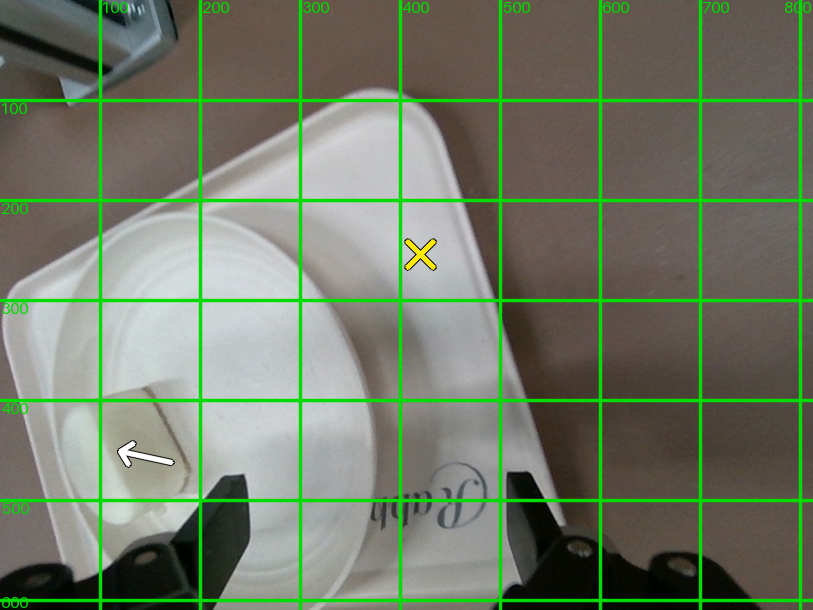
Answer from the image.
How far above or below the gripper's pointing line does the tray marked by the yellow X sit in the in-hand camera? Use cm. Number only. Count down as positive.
-7.6
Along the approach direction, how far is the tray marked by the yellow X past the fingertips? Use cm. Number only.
5.2
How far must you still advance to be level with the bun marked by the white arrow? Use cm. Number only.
7.6
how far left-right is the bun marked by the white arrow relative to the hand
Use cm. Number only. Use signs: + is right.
-13.1
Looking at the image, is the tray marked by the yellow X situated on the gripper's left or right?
right
